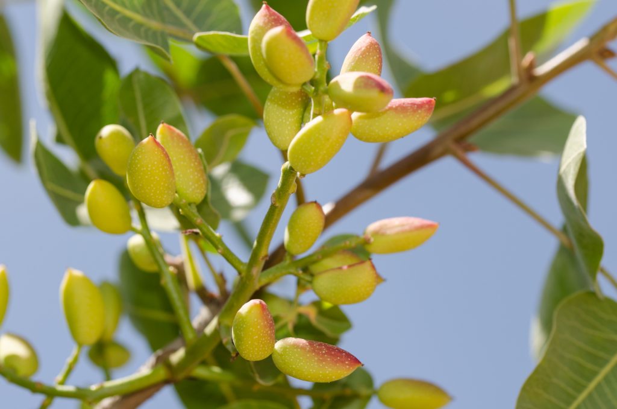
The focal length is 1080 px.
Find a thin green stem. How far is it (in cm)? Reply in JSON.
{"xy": [258, 251], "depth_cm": 26.8}
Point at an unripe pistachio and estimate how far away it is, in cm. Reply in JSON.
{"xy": [313, 360], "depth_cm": 25.7}
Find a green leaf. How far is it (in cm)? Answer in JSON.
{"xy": [574, 204], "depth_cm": 30.9}
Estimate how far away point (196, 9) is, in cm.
34.4
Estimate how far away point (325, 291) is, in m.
0.279
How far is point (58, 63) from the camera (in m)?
0.367
